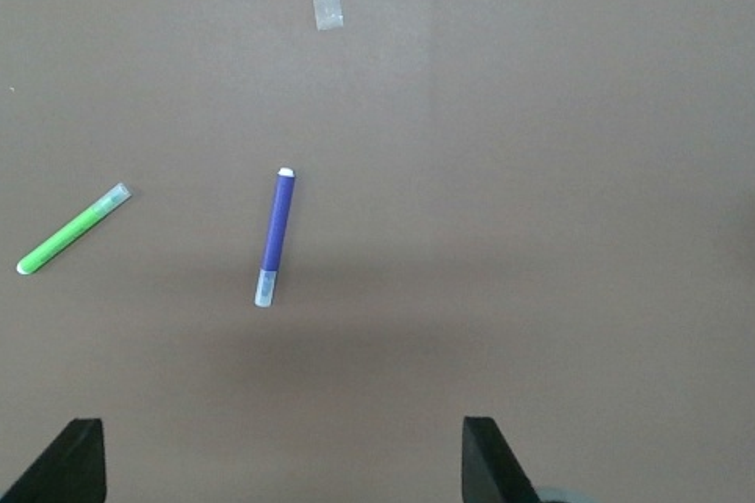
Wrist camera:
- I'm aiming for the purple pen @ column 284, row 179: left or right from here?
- Left.
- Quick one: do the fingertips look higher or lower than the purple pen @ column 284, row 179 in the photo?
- Lower.
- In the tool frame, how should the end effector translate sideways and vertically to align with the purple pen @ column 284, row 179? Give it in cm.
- Left: 2.6 cm; up: 4.8 cm.
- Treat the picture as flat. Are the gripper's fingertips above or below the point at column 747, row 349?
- Below.
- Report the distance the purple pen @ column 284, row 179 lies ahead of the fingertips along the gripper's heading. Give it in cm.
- 40.3 cm.
